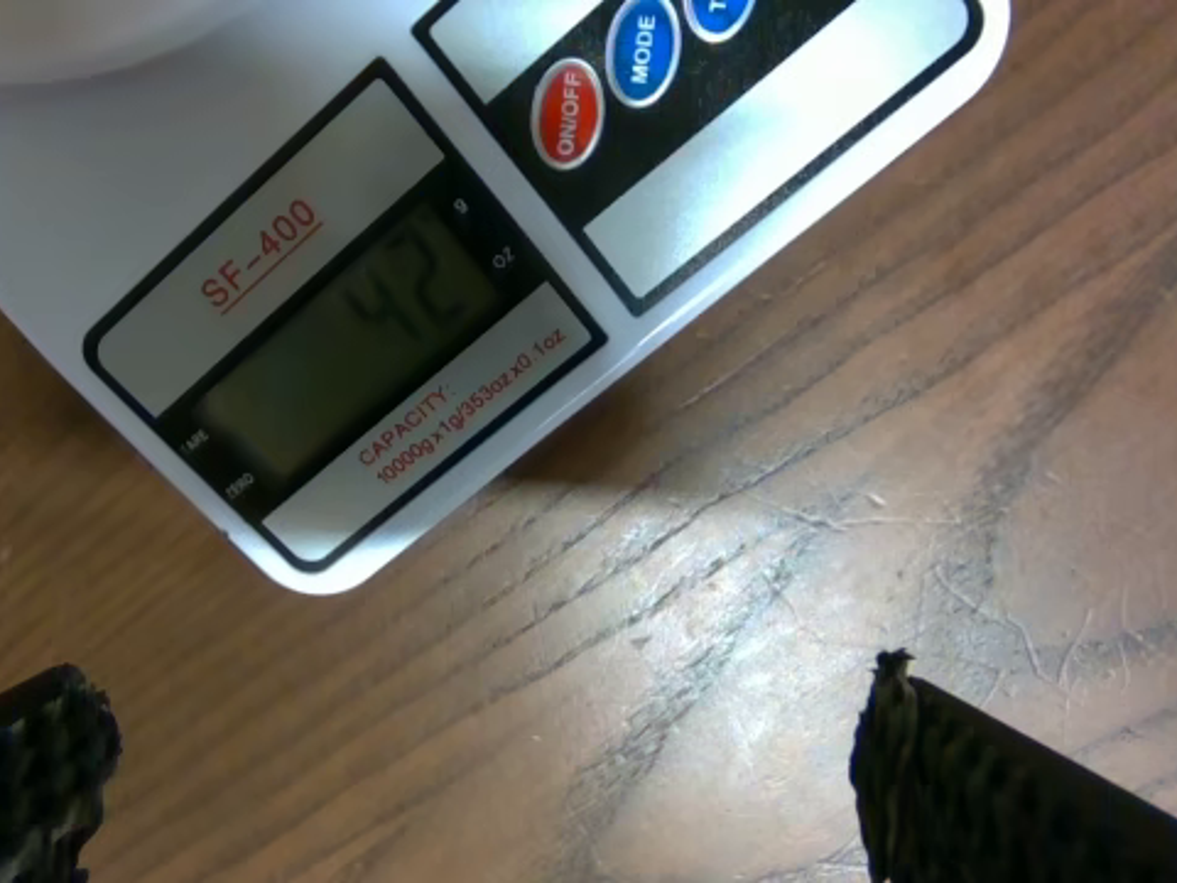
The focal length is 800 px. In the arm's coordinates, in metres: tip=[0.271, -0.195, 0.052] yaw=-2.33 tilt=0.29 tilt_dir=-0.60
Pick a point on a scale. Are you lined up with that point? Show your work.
Scale: pixel (339, 234)
Spot straight below the gripper: (499, 560)
Offset right in the image ~ -0.025 m
Offset up in the image ~ 0.061 m
Image right, in the arm's axes = (cos(yaw), sin(yaw)) = (cos(-2.33), sin(-2.33)) = (-0.688, -0.725)
Image up, in the arm's axes = (-sin(yaw), cos(yaw)) = (0.725, -0.688)
Move = offset right * image right + offset up * image up = -0.025 * (-0.688, -0.725) + 0.061 * (0.725, -0.688) = (0.061, -0.024) m
Goal = tip + move = (0.271, -0.195) + (0.061, -0.024) = (0.332, -0.219) m
Length of the move = sqrt(0.061**2 + (-0.024)**2) = 0.066 m
Lined up (within 0.02 m)? 0.066 >= 0.02, so no
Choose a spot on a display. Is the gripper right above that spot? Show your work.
Display: pixel (381, 327)
Spot straight below the gripper: (499, 560)
Offset right in the image ~ -0.019 m
Offset up in the image ~ 0.046 m
Image right, in the arm's axes = (cos(yaw), sin(yaw)) = (cos(-2.33), sin(-2.33)) = (-0.688, -0.725)
Image up, in the arm's axes = (-sin(yaw), cos(yaw)) = (0.725, -0.688)
Move = offset right * image right + offset up * image up = -0.019 * (-0.688, -0.725) + 0.046 * (0.725, -0.688) = (0.046, -0.018) m
Goal = tip + move = (0.271, -0.195) + (0.046, -0.018) = (0.317, -0.213) m
Length of the move = sqrt(0.046**2 + (-0.018)**2) = 0.049 m
Lined up (within 0.02 m)? 0.049 >= 0.02, so no
